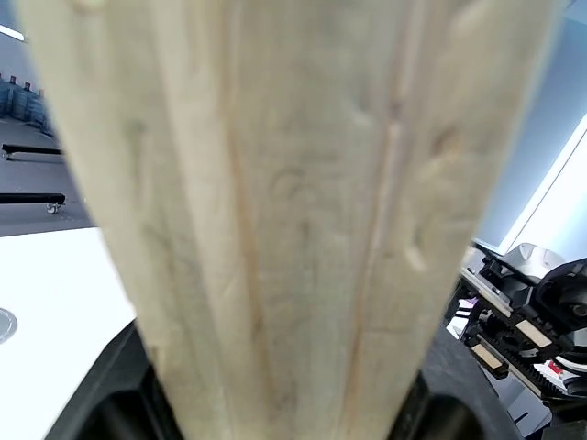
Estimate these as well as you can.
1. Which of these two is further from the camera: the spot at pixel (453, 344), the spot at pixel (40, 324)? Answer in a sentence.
Between the spot at pixel (40, 324) and the spot at pixel (453, 344), the one that lies farther from the camera is the spot at pixel (40, 324).
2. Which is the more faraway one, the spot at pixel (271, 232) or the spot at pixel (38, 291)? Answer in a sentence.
Comparing the spot at pixel (271, 232) with the spot at pixel (38, 291), the object at greater depth is the spot at pixel (38, 291).
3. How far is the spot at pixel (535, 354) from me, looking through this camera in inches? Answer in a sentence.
The range from the camera to the spot at pixel (535, 354) is 7.2 in.
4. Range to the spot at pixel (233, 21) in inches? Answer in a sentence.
The distance between the lens and the spot at pixel (233, 21) is 1.6 in.
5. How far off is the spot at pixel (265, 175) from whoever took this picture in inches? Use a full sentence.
The distance between the camera and the spot at pixel (265, 175) comes out to 1.8 in.
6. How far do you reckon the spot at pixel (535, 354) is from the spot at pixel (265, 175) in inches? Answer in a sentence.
Going straight from the spot at pixel (535, 354) to the spot at pixel (265, 175) covers 9.1 in.
